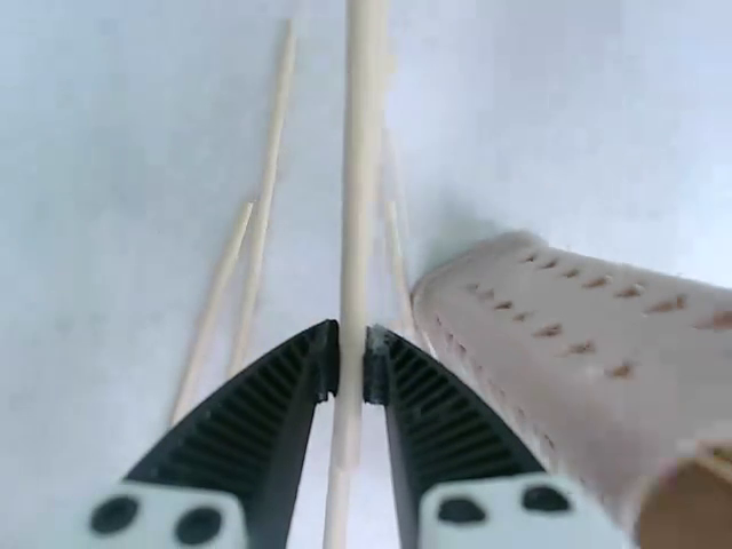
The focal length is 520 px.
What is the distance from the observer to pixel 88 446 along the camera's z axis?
23.4 cm

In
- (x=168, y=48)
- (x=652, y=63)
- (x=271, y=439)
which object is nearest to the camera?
(x=271, y=439)

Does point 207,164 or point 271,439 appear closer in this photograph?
point 271,439

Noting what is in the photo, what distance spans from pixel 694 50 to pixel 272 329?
25.0 centimetres

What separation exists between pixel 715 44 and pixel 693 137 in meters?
0.05

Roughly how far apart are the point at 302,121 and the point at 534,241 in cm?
12.2

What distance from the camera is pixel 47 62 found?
0.679ft

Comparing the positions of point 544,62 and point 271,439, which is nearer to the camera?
point 271,439

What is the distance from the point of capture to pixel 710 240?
0.28 metres

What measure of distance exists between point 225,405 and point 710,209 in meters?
0.28

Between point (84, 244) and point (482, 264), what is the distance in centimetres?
17.2

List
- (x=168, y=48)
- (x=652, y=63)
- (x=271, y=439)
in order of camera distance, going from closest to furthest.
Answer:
(x=271, y=439) < (x=168, y=48) < (x=652, y=63)

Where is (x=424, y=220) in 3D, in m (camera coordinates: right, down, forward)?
(0.031, -0.023, 0.246)

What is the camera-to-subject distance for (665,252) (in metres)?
0.28

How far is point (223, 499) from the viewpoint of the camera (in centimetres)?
7.8

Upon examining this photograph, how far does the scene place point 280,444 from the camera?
97 mm

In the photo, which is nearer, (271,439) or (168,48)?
(271,439)

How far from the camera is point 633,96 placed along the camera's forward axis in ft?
0.85

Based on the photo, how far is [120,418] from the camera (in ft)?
0.77

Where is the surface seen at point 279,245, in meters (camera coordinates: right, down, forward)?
(-0.036, -0.010, 0.235)

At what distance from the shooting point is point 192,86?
219mm

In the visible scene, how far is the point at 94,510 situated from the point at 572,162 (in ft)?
0.81

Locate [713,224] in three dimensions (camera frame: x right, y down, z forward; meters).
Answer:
(0.189, -0.023, 0.278)
